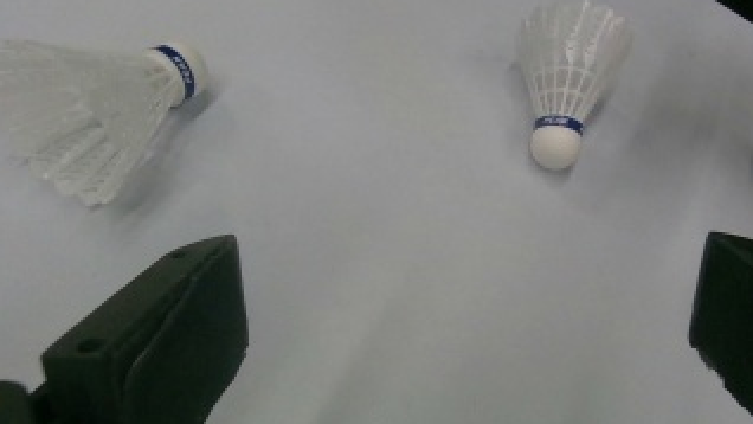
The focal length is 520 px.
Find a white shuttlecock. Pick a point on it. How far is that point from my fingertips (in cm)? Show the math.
Where the fingertips would meet: pixel (461, 259), depth ≈ 11.4 cm
White shuttlecock: pixel (41, 74), depth ≈ 19.5 cm
Ahead = object depth - fingertip depth = 19.5 - 11.4 = 8.1 cm
Right of the fingertips ≈ -15.4 cm
Down from the fingertips ≈ -6.5 cm
Distance = √(ahead² + right² + down²) = √(8.1² + (-15.4)² + (-6.5)²) = 18.6 cm
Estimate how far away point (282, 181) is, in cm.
23.5
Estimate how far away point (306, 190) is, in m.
0.236
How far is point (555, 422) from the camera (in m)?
0.211
